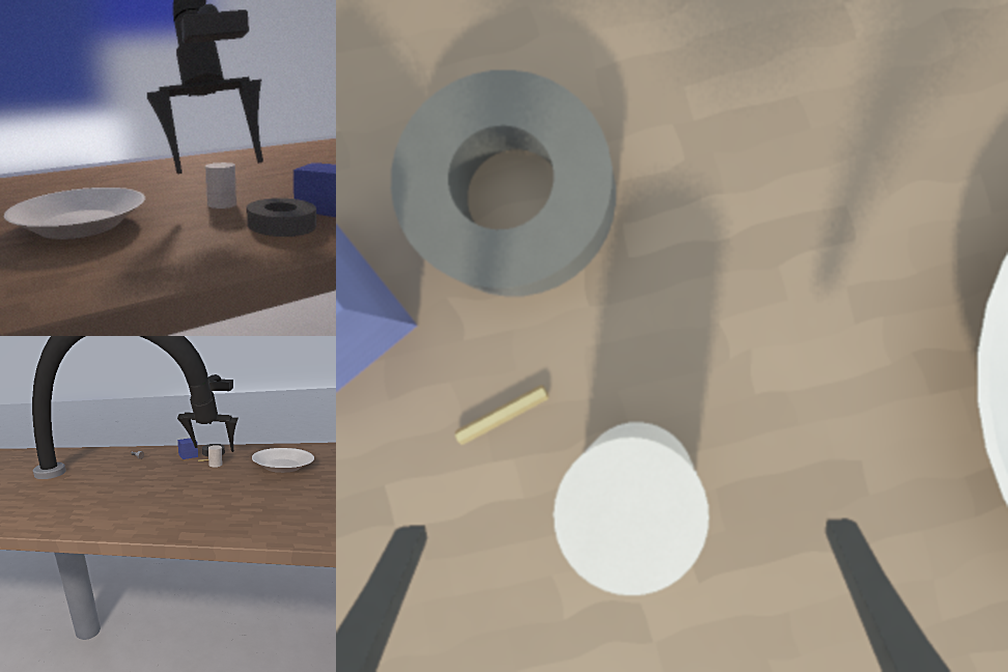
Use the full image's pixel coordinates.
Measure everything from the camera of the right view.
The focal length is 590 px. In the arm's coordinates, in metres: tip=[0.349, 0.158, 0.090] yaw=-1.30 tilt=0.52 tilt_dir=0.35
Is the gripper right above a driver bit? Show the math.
Driver bit: at (500, 415)
Spot straight below the gripper: (634, 491)
Error right in the image ≈ -0.041 m
Error up in the image ≈ 0.025 m
Image right, in the arm's axes = (cos(yaw), sin(yaw)) = (cos(-1.30), sin(-1.30)) = (0.267, -0.964)
Image up, in the arm's axes = (-sin(yaw), cos(yaw)) = (0.964, 0.267)
Move = error right × image right + error up × image up = -0.041 × (0.267, -0.964) + 0.025 × (0.964, 0.267) = (0.013, 0.046) m
New position = tip + move = (0.349, 0.158) + (0.013, 0.046) = (0.362, 0.204) m
Length of the move = √(0.013² + 0.046²) = 0.048 m
Lined up (within 0.02 m)? 0.048 ≥ 0.02, so no
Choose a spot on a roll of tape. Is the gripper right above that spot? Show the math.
Roll of tape: at (478, 135)
Spot straight below the gripper: (634, 491)
Error right in the image ≈ -0.045 m
Error up in the image ≈ 0.111 m
Image right, in the arm's axes = (cos(yaw), sin(yaw)) = (cos(-1.30), sin(-1.30)) = (0.267, -0.964)
Image up, in the arm's axes = (-sin(yaw), cos(yaw)) = (0.964, 0.267)
Move = error right × image right + error up × image up = -0.045 × (0.267, -0.964) + 0.111 × (0.964, 0.267) = (0.095, 0.073) m
New position = tip + move = (0.349, 0.158) + (0.095, 0.073) = (0.444, 0.231) m
Length of the move = √(0.095² + 0.073²) = 0.120 m
Lined up (within 0.02 m)? 0.120 ≥ 0.02, so no
